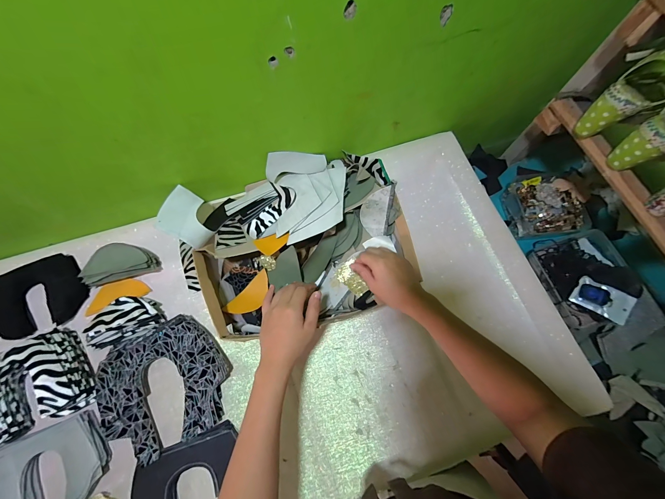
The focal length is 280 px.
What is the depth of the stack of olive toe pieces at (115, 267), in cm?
53.3
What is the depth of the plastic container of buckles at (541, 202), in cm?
71.7
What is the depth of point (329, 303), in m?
0.462
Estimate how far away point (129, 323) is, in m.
0.484
